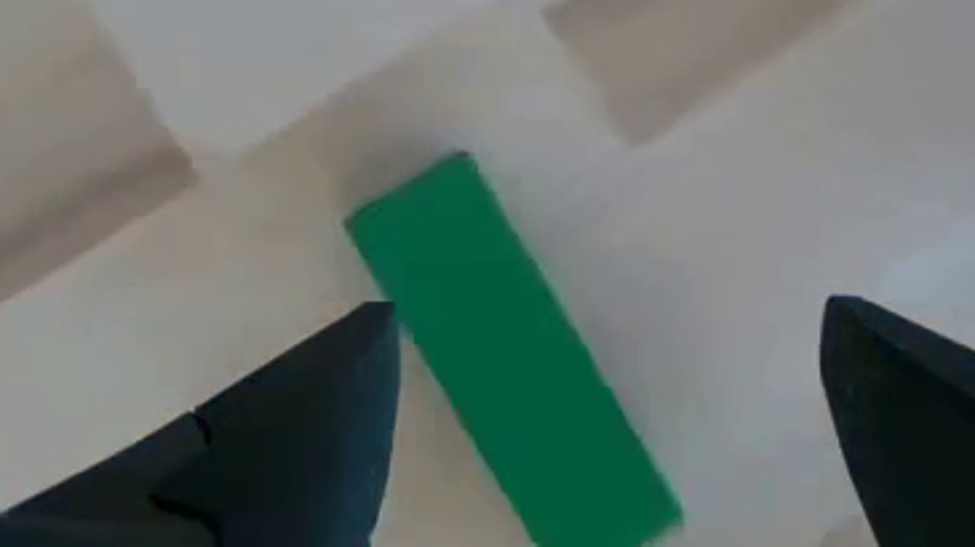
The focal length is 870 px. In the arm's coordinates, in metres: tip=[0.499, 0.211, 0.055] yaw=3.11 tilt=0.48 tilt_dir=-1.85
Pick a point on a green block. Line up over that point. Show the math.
Green block: at (508, 369)
Spot straight below the gripper: (568, 316)
Gap right in the image ≈ -0.011 m
Gap up in the image ≈ -0.009 m
Image right, in the arm's axes = (cos(yaw), sin(yaw)) = (cos(3.11), sin(3.11)) = (-1.000, 0.032)
Image up, in the arm's axes = (-sin(yaw), cos(yaw)) = (-0.032, -1.000)
Move = gap right × image right + gap up × image up = -0.011 × (-1.000, 0.032) + (-0.009) × (-0.032, -1.000) = (0.011, 0.009) m
Target = tip + move = (0.499, 0.211) + (0.011, 0.009) = (0.510, 0.220) m
Distance to move = √(0.011² + 0.009²) = 0.014 m
Lined up before moving (within 0.02 m)? 0.014 < 0.02, so yes
